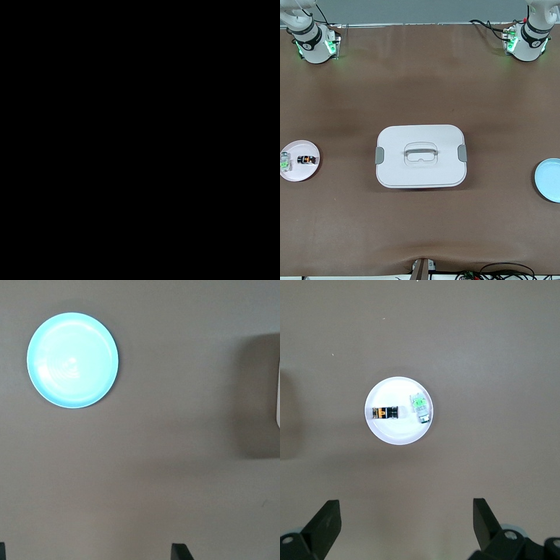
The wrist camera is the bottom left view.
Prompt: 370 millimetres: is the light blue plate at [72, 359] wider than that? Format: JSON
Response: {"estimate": false}

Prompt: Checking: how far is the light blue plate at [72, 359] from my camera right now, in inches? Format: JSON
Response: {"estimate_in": 22.6}

